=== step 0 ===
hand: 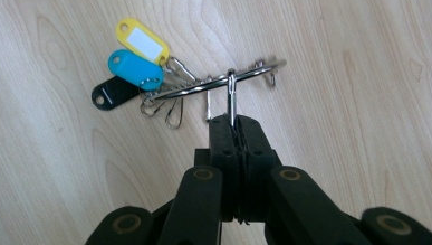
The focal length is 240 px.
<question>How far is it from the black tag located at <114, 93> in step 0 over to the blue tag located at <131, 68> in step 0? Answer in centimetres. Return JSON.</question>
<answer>{"estimate_cm": 2.5}</answer>
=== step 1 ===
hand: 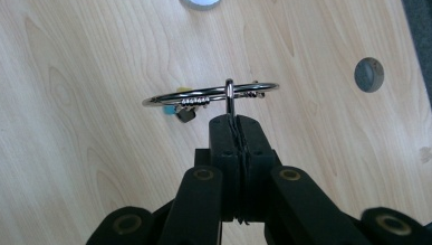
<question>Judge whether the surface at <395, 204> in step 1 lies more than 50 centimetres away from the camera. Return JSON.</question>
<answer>{"estimate": false}</answer>
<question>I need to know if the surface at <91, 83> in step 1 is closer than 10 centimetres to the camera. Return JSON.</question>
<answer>{"estimate": false}</answer>
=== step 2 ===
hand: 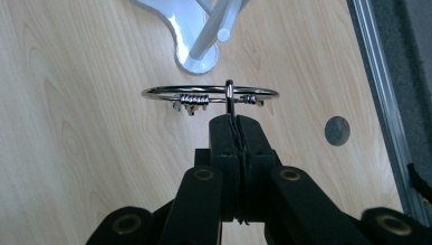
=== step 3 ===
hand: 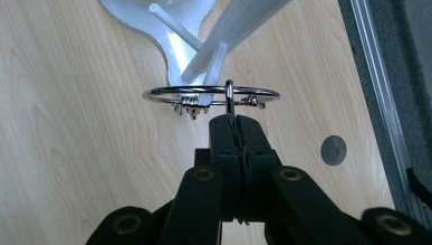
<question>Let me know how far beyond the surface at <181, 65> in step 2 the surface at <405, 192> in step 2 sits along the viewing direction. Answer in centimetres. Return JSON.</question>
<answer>{"estimate_cm": 86.3}</answer>
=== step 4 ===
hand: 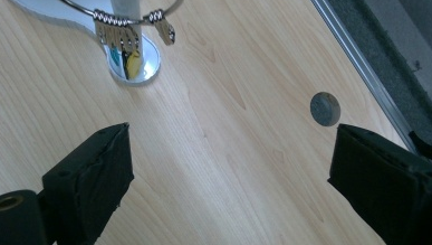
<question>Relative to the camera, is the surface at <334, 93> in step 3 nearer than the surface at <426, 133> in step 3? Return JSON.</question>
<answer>{"estimate": true}</answer>
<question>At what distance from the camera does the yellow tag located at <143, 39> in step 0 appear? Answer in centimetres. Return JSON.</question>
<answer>{"estimate_cm": 18.7}</answer>
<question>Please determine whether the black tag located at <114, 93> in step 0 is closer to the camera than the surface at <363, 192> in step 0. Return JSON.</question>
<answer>{"estimate": true}</answer>
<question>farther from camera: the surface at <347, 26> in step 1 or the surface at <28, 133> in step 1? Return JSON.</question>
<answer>{"estimate": "surface at <347, 26> in step 1"}</answer>
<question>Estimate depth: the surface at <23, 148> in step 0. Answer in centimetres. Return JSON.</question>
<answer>{"estimate_cm": 18.8}</answer>
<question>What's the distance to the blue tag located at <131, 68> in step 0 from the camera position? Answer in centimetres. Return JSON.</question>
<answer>{"estimate_cm": 18.2}</answer>
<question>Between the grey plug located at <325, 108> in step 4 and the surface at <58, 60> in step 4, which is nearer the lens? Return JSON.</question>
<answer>{"estimate": "surface at <58, 60> in step 4"}</answer>
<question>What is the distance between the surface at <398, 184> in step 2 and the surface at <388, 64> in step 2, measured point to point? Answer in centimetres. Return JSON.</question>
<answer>{"estimate_cm": 58.6}</answer>
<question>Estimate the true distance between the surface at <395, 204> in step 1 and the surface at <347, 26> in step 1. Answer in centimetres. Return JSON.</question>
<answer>{"estimate_cm": 27.2}</answer>
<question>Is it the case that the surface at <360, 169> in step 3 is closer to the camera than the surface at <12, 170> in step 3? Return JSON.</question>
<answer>{"estimate": false}</answer>
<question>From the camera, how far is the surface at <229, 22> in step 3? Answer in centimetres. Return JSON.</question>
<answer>{"estimate_cm": 12.9}</answer>
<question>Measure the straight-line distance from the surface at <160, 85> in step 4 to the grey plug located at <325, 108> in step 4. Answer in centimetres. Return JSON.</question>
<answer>{"estimate_cm": 23.0}</answer>
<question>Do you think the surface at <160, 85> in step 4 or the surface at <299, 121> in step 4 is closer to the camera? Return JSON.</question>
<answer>{"estimate": "surface at <160, 85> in step 4"}</answer>
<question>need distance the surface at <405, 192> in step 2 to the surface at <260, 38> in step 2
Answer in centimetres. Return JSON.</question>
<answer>{"estimate_cm": 127.6}</answer>
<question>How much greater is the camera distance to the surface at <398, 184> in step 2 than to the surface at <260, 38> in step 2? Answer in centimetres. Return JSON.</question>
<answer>{"estimate_cm": 83.2}</answer>
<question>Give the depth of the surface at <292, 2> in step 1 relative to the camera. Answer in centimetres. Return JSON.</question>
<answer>{"estimate_cm": 31.5}</answer>
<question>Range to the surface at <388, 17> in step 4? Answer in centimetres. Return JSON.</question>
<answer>{"estimate_cm": 122.3}</answer>
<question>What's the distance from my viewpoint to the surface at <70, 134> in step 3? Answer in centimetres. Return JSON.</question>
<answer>{"estimate_cm": 29.8}</answer>
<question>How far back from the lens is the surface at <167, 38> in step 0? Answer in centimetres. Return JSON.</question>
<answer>{"estimate_cm": 19.4}</answer>
